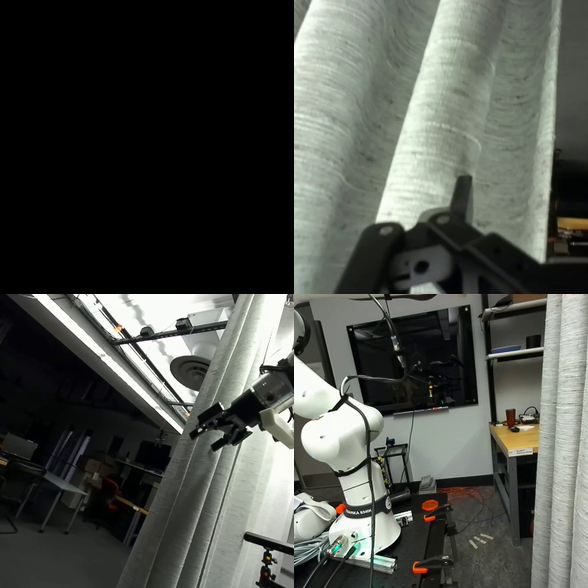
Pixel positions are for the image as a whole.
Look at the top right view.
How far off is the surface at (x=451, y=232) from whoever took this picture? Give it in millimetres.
109 millimetres
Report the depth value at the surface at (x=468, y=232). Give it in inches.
4.2 inches
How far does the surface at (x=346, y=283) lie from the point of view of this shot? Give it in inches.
3.6 inches
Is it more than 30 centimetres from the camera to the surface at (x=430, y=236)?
Nope
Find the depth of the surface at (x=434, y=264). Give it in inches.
4.6 inches
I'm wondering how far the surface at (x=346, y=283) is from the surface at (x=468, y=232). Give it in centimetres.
3.8 centimetres
